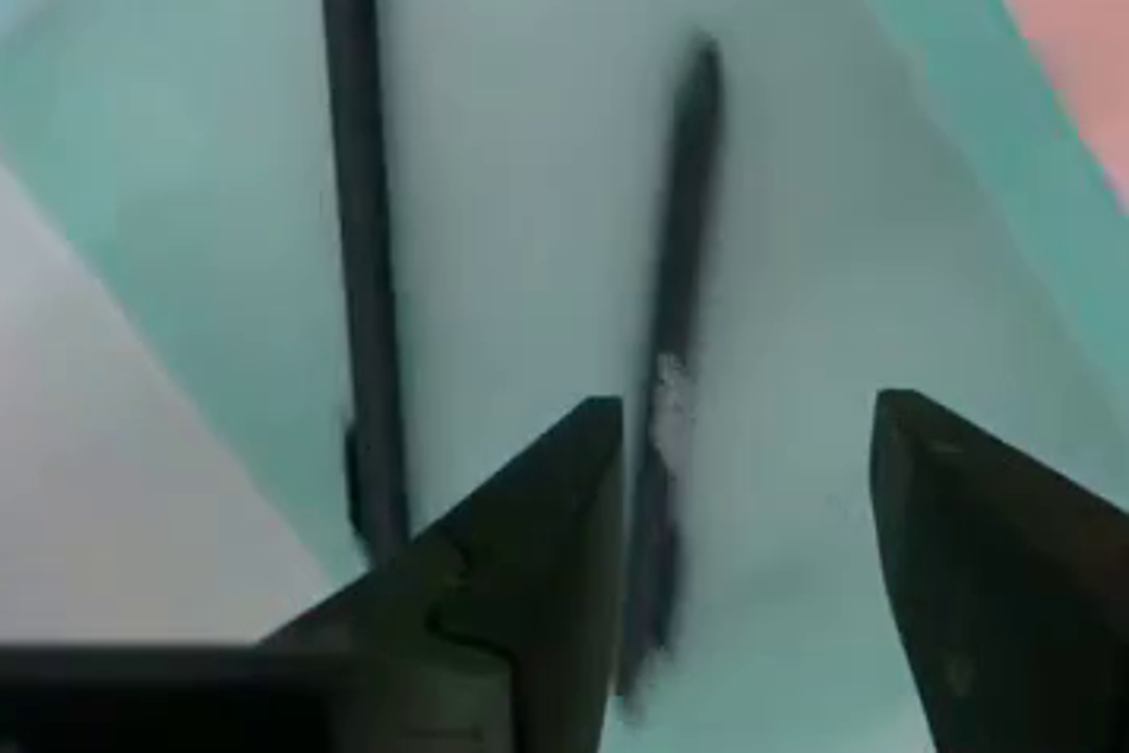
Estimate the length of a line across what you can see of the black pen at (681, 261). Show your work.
Actual span ≈ 13.5 cm
Opposite edges: (646, 667), (700, 43)
Apparent span = √((700 - 646)² + (667 - 43)²) = 626 px
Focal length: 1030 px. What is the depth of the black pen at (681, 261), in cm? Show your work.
Depth = focal length × actual span / apparent span = 1030 × 13.5 / 626 = 22.2 cm
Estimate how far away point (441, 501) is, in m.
0.222
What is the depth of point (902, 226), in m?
0.195
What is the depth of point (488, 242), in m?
0.206
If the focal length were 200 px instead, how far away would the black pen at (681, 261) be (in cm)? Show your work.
Depth = focal length × actual span / apparent span = 200 × 13.5 / 626 = 4.3 cm
